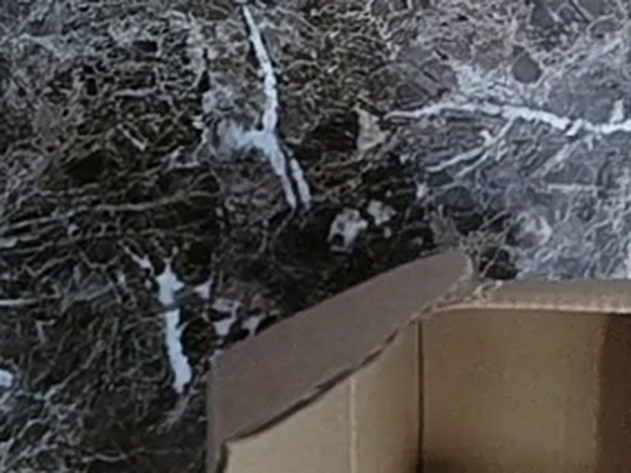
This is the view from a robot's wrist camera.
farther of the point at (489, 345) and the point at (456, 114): the point at (456, 114)
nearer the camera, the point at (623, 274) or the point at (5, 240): the point at (5, 240)
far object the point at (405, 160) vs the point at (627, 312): the point at (405, 160)
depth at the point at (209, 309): 243 millimeters
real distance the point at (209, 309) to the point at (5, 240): 69 millimeters
